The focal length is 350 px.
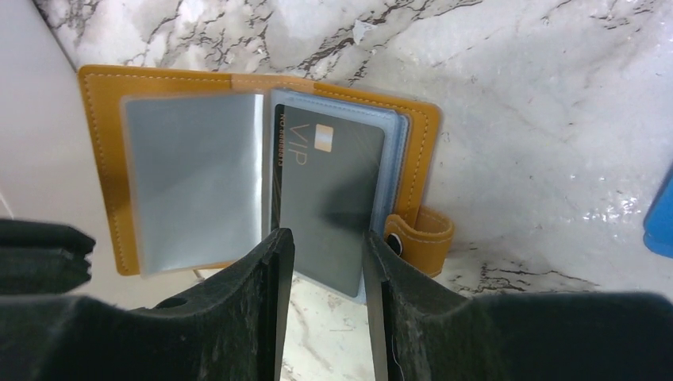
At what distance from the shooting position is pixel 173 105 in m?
0.144

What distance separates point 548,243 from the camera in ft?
0.408

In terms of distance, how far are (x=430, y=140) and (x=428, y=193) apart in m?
0.023

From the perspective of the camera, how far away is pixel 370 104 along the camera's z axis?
140mm

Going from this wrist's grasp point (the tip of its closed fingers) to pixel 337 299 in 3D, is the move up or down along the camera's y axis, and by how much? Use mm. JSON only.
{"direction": "down", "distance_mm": 41}

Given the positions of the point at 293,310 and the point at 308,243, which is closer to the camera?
the point at 308,243

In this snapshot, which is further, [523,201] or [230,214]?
[230,214]

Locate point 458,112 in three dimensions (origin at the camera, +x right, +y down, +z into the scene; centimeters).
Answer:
(4.5, -3.0, 12.8)

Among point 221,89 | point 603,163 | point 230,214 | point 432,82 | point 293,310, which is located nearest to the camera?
point 603,163

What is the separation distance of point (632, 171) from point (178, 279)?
277 mm

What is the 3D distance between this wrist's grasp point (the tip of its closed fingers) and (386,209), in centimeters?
2.8

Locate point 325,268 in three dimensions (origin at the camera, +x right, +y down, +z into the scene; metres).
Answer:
(-0.006, 0.038, 0.172)

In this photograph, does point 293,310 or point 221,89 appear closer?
point 221,89

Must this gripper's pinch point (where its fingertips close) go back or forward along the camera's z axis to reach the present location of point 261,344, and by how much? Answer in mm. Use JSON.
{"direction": "back", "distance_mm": 58}

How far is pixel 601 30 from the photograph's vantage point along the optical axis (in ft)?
0.325

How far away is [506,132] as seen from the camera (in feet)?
0.396

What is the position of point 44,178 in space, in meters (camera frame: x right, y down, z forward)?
(-0.192, -0.009, 0.222)

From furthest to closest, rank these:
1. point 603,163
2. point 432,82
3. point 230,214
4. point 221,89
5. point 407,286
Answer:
1. point 230,214
2. point 221,89
3. point 432,82
4. point 603,163
5. point 407,286

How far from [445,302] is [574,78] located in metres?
0.085

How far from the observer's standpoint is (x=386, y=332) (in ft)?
0.247

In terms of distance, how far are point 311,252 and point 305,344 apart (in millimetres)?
85

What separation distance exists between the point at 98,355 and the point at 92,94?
13.0 centimetres

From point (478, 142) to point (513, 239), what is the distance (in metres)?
0.039

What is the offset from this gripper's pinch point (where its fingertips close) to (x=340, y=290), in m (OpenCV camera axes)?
(0.006, 0.030, 0.023)

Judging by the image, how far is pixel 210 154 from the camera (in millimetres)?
159

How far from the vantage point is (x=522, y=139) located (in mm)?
119

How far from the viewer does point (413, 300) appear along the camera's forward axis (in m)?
0.073
